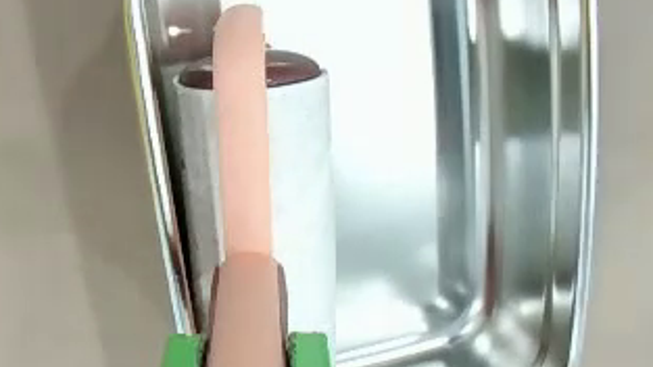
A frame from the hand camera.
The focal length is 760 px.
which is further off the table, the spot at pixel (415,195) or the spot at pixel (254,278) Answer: the spot at pixel (254,278)
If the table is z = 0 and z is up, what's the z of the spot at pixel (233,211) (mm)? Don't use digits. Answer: eighty millimetres
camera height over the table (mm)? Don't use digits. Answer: two hundred thirty-two millimetres
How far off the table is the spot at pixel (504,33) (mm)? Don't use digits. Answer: fifteen millimetres
